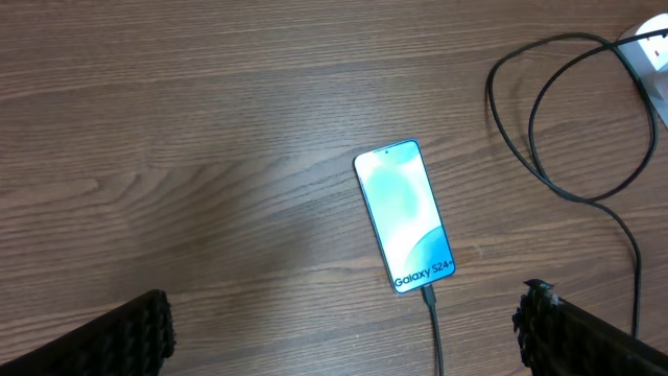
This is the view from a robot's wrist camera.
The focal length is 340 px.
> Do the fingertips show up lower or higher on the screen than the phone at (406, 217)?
The fingertips are lower in the picture.
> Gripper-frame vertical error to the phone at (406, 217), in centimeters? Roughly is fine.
Shift 12 centimeters down.
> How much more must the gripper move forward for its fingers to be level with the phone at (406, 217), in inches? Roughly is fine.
10 inches or so.
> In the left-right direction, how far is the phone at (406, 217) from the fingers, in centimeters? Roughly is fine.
About 8 centimeters right.
